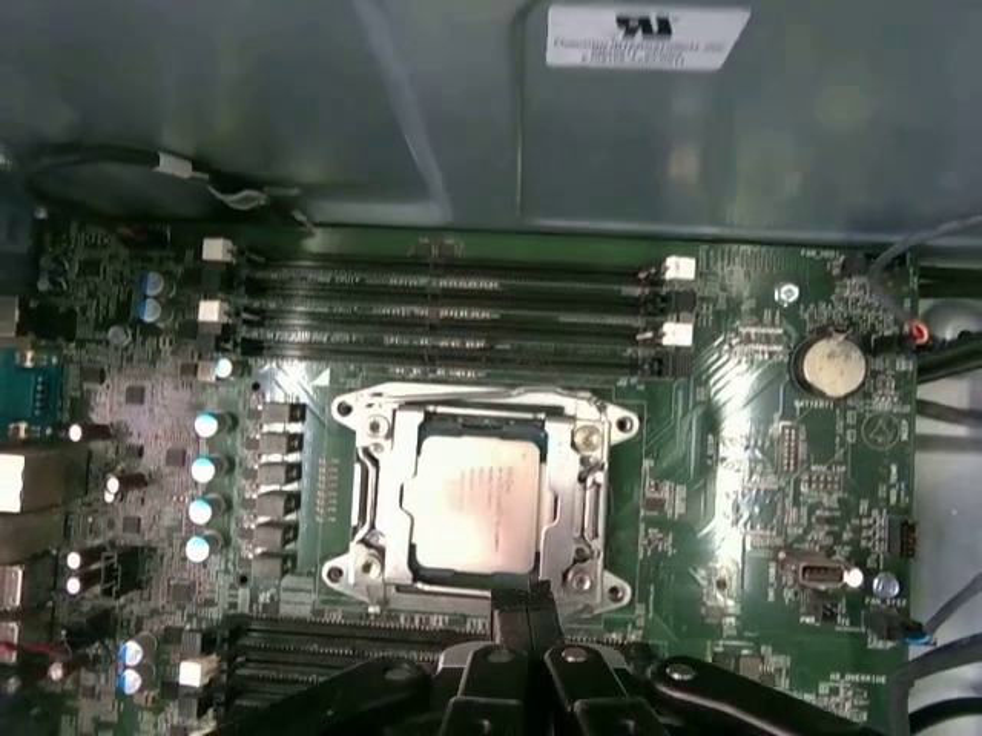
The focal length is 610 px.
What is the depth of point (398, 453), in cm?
19.9
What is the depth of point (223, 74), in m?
0.12
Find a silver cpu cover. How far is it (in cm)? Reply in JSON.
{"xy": [482, 482], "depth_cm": 19.6}
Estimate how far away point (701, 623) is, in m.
0.20
